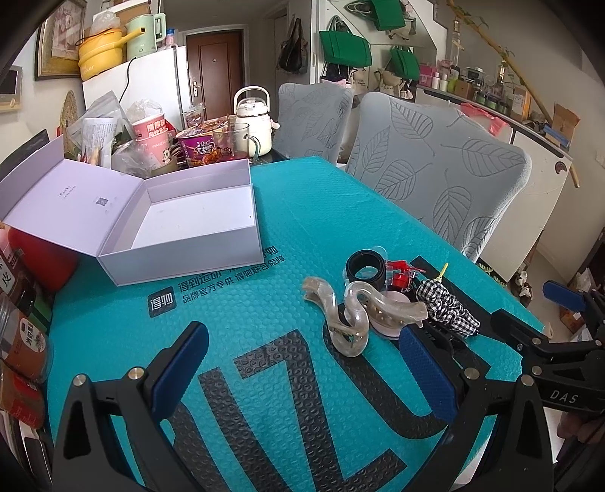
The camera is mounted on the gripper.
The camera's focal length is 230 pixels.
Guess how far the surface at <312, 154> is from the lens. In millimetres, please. 758 millimetres.
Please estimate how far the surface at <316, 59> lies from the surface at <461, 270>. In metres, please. 1.948 metres.
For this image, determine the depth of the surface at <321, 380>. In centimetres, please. 18.3 centimetres.
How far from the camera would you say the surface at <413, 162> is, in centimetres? 44.9 centimetres.
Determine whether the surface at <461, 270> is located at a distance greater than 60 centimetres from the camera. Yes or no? No.
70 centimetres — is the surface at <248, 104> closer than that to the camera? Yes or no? Yes.
